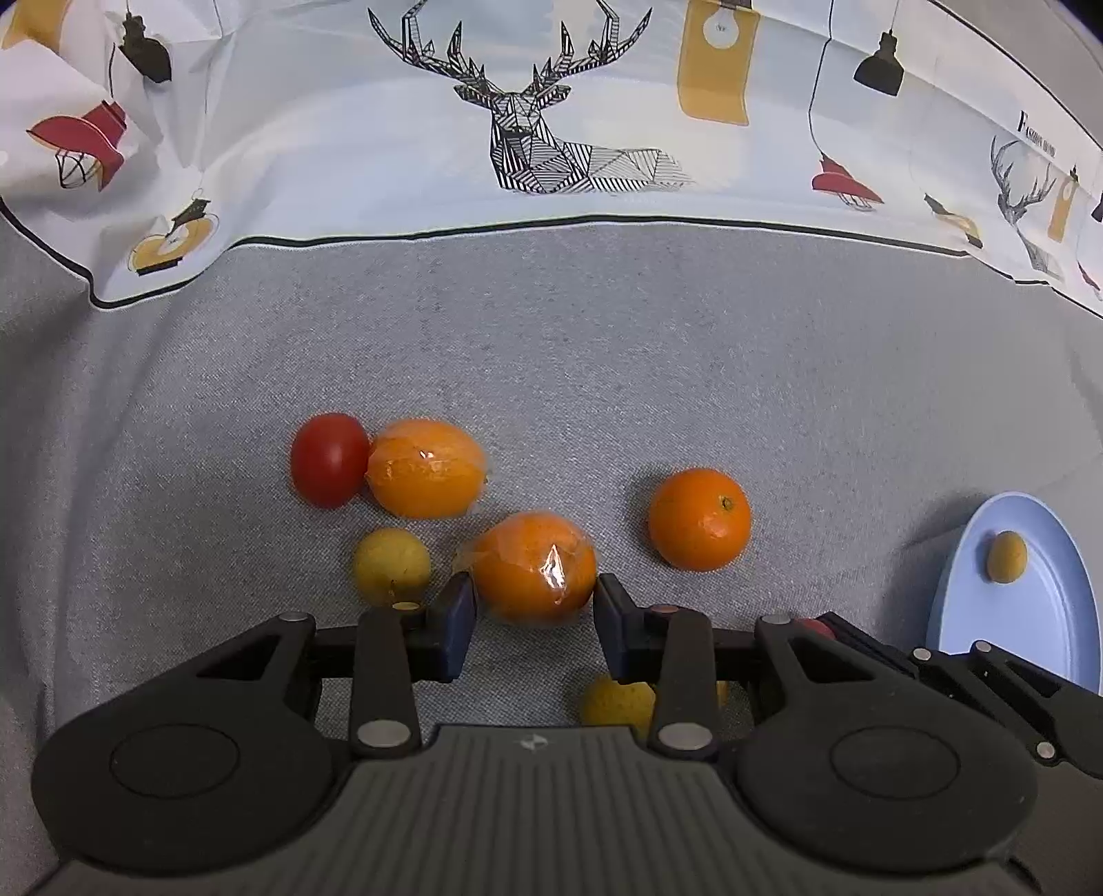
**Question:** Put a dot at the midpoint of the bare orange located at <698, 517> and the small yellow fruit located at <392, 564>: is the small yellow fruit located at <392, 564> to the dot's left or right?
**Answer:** left

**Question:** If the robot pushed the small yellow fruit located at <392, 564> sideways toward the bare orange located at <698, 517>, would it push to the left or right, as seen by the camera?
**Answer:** right

